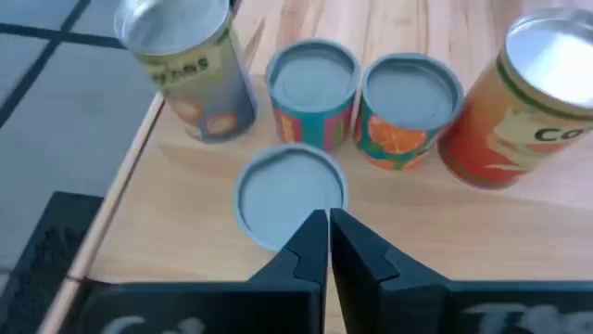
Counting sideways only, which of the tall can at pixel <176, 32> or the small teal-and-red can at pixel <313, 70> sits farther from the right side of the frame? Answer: the tall can
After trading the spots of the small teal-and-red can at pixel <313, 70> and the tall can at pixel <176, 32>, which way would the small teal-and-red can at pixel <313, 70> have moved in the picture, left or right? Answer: left
